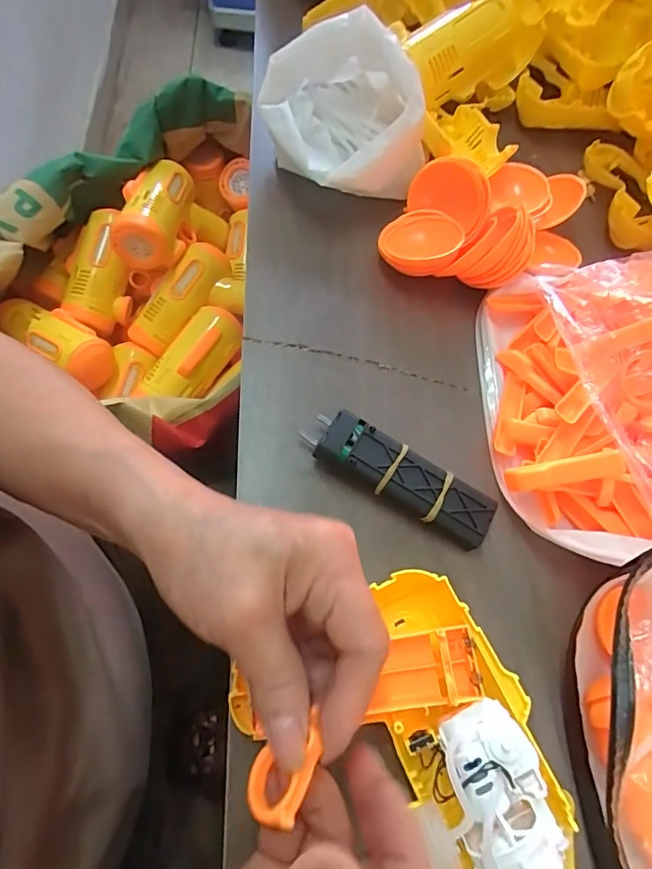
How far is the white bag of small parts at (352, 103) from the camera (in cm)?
37.3
